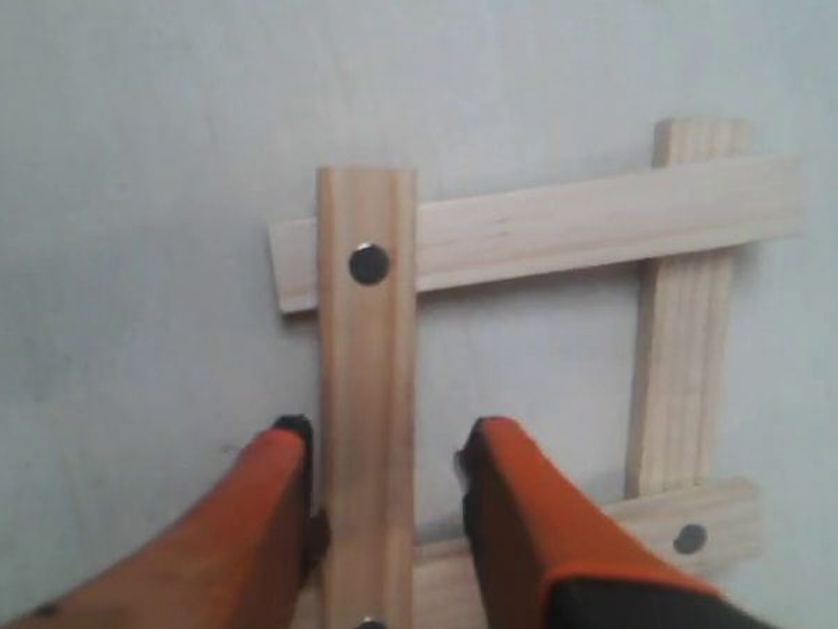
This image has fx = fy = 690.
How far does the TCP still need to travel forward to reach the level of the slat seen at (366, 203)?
16 millimeters

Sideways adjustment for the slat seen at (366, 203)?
Left: 5 millimeters

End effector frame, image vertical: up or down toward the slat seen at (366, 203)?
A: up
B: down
A

